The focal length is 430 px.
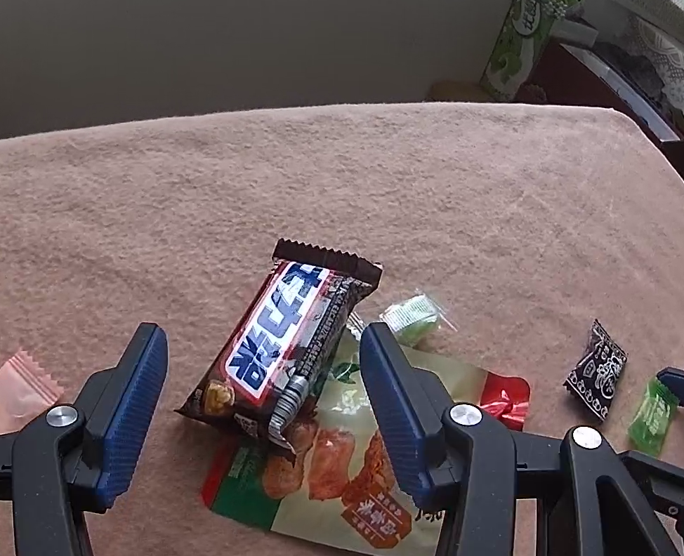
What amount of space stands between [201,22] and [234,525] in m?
0.62

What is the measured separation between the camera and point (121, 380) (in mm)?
86

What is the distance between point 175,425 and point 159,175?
0.356 ft

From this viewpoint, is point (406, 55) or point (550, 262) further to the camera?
point (406, 55)

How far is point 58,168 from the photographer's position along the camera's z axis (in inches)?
6.22

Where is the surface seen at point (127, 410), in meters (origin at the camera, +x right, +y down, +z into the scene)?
(-0.043, 0.029, 0.080)

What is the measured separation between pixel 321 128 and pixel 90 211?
0.12 m

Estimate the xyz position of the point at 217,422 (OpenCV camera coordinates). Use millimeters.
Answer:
(-34, 43, 116)

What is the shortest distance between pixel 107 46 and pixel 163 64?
0.305ft

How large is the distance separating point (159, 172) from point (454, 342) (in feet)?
0.47

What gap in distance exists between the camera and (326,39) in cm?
63.1

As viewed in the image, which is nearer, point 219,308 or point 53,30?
point 219,308

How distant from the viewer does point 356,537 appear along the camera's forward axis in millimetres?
111

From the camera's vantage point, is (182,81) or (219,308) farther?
(182,81)

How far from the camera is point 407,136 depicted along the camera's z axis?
23.4 centimetres

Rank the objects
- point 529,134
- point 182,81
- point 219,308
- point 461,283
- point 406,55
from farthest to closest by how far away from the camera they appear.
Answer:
point 406,55 → point 182,81 → point 529,134 → point 461,283 → point 219,308

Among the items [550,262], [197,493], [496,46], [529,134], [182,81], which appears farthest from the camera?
[496,46]

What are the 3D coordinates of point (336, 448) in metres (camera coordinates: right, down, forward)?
(0.000, 0.051, 0.122)

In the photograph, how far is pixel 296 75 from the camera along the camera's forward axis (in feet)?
2.19

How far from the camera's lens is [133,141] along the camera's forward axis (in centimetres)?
17.8

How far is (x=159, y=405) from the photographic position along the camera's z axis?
122 millimetres

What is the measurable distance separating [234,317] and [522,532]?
132 millimetres

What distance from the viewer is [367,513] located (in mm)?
114
